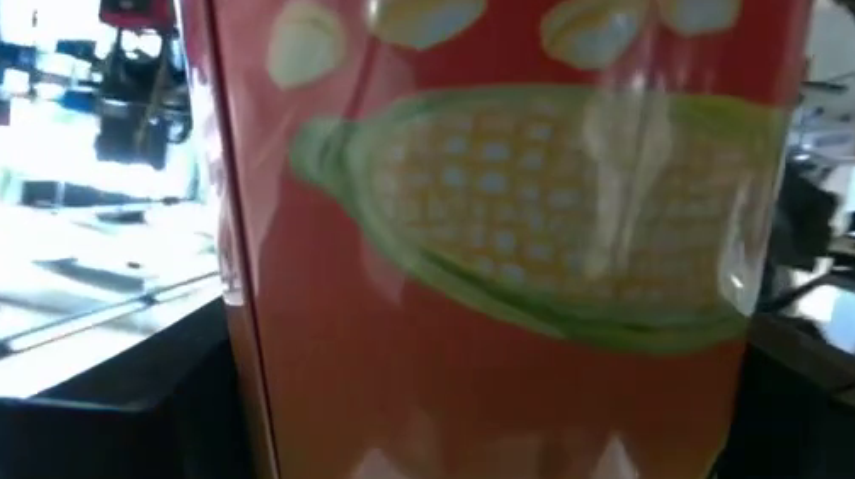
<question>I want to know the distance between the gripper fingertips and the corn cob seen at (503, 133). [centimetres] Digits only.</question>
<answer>5.7</answer>
